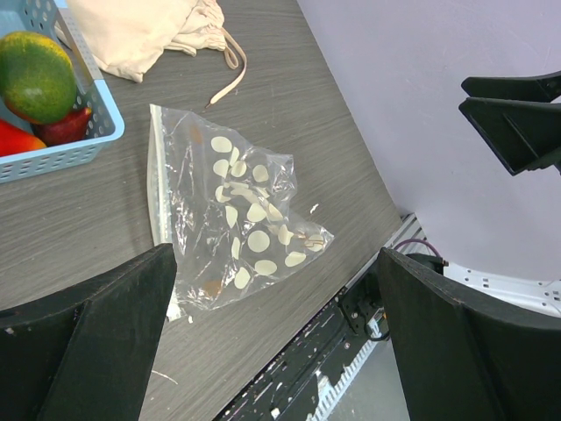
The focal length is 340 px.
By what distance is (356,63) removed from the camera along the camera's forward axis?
83.5cm

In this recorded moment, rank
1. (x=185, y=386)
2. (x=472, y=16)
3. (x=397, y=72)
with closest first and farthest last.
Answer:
(x=185, y=386)
(x=472, y=16)
(x=397, y=72)

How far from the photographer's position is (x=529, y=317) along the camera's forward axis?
72mm

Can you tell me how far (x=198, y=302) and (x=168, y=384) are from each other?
98mm

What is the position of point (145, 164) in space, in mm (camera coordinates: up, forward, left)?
(61, 444, 176)

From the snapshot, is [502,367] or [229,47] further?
[229,47]

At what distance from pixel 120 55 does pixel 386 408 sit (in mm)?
706

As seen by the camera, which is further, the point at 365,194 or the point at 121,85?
the point at 365,194

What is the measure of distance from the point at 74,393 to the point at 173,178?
35.2 cm

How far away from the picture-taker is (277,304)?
20.53 inches

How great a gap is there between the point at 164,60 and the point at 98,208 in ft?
0.837

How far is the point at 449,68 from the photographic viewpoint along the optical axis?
0.719 meters

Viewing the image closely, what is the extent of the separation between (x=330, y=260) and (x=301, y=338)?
0.511ft

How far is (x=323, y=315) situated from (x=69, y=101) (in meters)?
0.465

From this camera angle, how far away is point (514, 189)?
2.399 ft

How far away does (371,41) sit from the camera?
79.5cm

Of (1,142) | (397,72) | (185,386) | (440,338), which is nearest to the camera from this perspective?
(440,338)

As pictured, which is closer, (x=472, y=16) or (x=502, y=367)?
(x=502, y=367)

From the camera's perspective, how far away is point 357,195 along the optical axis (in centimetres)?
75.0

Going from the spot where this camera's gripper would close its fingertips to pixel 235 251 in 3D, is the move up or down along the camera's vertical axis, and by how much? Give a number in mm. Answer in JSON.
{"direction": "down", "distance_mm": 33}

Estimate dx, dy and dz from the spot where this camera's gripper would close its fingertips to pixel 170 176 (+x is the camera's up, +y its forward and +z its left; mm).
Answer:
(59, 259, 129)

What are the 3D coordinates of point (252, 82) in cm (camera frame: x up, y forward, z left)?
(23.6, 62.7, 5.1)

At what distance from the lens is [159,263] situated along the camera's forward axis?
127 mm

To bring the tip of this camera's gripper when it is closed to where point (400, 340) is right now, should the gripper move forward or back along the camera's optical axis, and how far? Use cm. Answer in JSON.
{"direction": "back", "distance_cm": 3.0}

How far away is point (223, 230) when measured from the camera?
0.423 meters

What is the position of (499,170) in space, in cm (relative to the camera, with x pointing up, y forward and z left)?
(8.9, 73.4, -47.1)

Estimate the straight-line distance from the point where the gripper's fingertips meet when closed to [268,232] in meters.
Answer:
0.311
